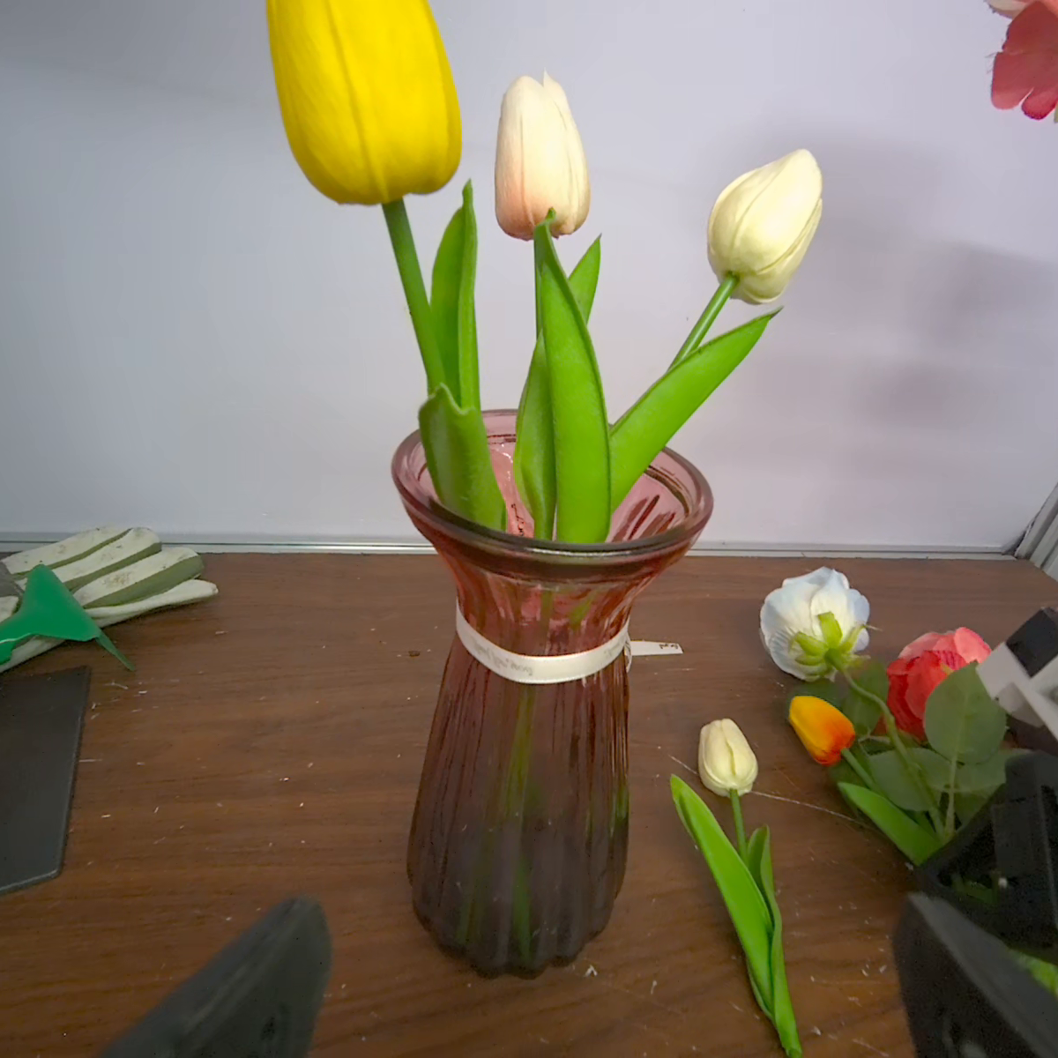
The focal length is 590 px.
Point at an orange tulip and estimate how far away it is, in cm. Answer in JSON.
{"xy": [823, 729], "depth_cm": 39.5}
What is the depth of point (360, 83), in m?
0.11
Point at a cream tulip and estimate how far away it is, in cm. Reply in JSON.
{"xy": [541, 174], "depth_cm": 19.6}
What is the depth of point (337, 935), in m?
0.27
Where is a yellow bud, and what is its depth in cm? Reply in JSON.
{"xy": [365, 82], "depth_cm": 11.2}
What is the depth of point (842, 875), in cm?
34.3
